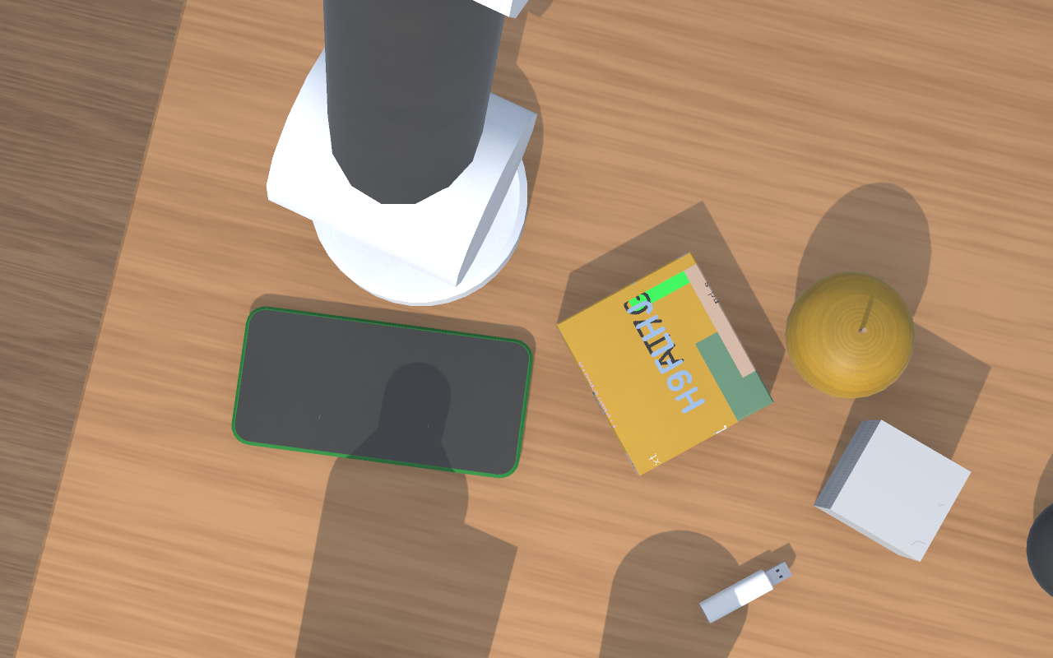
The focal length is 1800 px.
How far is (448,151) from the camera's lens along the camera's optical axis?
715 mm

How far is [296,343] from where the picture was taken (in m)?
0.940

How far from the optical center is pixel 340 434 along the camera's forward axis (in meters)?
0.937

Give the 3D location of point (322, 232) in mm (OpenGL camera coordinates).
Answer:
(-104, 49, -918)

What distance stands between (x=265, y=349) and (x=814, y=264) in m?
0.293

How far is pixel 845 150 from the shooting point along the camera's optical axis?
955mm

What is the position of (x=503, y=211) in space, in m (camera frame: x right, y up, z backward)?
(-0.012, 0.060, -0.918)

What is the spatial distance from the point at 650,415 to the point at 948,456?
0.162 meters

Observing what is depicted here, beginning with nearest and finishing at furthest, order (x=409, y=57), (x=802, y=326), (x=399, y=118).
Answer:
(x=409, y=57)
(x=399, y=118)
(x=802, y=326)

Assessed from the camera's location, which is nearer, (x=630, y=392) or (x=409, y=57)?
(x=409, y=57)

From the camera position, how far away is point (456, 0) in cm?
57.5

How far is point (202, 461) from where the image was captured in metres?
0.944

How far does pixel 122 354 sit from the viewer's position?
948 millimetres

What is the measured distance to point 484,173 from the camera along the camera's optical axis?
0.760 m

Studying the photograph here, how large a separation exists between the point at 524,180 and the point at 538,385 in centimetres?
10.9

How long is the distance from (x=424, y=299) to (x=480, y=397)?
0.062 m

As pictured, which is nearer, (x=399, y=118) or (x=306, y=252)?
(x=399, y=118)
